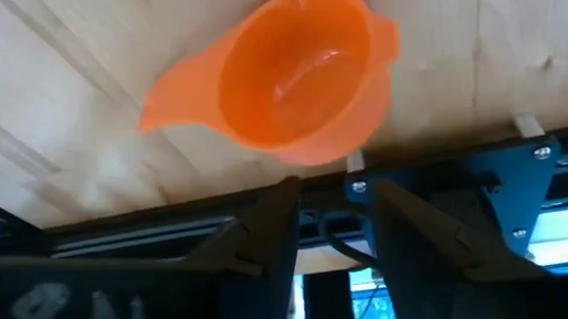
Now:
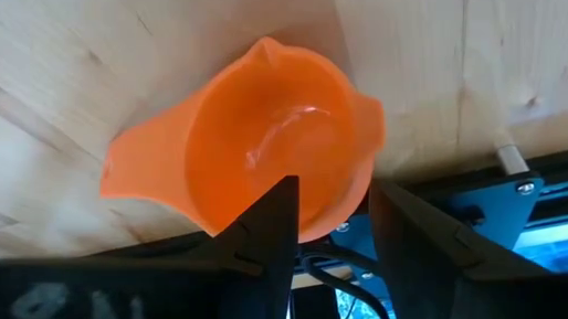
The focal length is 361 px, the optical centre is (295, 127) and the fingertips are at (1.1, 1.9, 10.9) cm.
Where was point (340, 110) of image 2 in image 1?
[360, 46]
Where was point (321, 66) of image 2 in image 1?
[345, 1]
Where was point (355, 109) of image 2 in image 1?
[372, 31]
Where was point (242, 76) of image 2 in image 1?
[273, 15]
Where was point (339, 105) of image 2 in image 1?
[360, 40]
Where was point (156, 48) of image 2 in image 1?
out of view
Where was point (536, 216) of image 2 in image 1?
[554, 194]
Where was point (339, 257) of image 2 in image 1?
[359, 228]
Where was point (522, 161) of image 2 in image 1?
[539, 128]
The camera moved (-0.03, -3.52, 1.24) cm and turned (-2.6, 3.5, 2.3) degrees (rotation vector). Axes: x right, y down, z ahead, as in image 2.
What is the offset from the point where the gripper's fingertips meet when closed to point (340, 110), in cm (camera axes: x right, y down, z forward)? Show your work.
In image 1: (360, 46)
Lens distortion: small
With the camera's turn undone = (360, 46) rotated by (2.6, -3.5, -2.3) degrees = (334, 27)
Shift in y = 27 - 110 = -83 px
Pixels from centre = 27 - 127 = -100 px
Depth = (focal length * move down - pixels from centre * move ahead) / shift = (361 * (-3.52) - (-100) * 1.24) / (-83) = (-1270.72 - (-124)) / (-83) = -1146.72 / (-83) = 13.8 cm
Right of the camera = (x - centre x) * depth / focal length = (340 - 295) * 13.8 / 361 = 1.7 cm
Down from the camera = (y - centre y) * depth / focal length = (110 - 127) * 13.8 / 361 = -0.6 cm
Offset = (right, down, depth) - fingertips = (1.7, -0.6, 13.8) - (1.1, 1.9, 10.9) = (0.6, -2.5, 2.9) cm
If I closed now, would that point be between the fingertips? no
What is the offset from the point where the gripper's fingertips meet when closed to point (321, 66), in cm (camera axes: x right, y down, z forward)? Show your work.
In image 1: (345, 1)
Lens distortion: small
With the camera's turn undone = (345, 1) rotated by (2.6, -3.5, -2.3) degrees = (318, -18)
Shift in y = -18 - 66 = -84 px
Pixels from centre = -18 - 127 = -145 px
Depth = (focal length * move down - pixels from centre * move ahead) / shift = (361 * (-3.52) - (-145) * 1.24) / (-84) = (-1270.72 - (-179.8)) / (-84) = -1090.92 / (-84) = 13.0 cm
Right of the camera = (x - centre x) * depth / focal length = (321 - 295) * 13.0 / 361 = 0.9 cm
Down from the camera = (y - centre y) * depth / focal length = (66 - 127) * 13.0 / 361 = -2.2 cm
Offset = (right, down, depth) - fingertips = (0.9, -2.2, 13.0) - (1.1, 1.9, 10.9) = (-0.2, -4.1, 2.1) cm
If I closed now, would that point be between the fingertips? no
